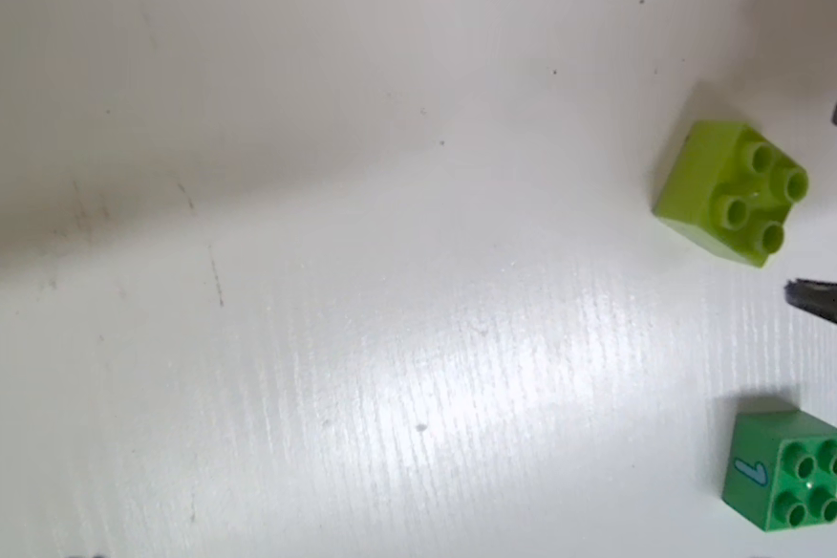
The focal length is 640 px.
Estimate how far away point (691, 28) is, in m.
0.20
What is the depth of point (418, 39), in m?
0.17
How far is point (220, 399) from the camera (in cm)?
16.7
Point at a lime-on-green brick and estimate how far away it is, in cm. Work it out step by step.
Pixel: (733, 188)
Edges: (675, 162), (786, 216)
Span in pixels = √((786 − 675)² + (216 − 162)²) = 123 px
True span ≈ 3.6 cm
Distance from the camera = focal length × true span / span in pixels = 640 × 3.6 / 123 = 18.7 cm
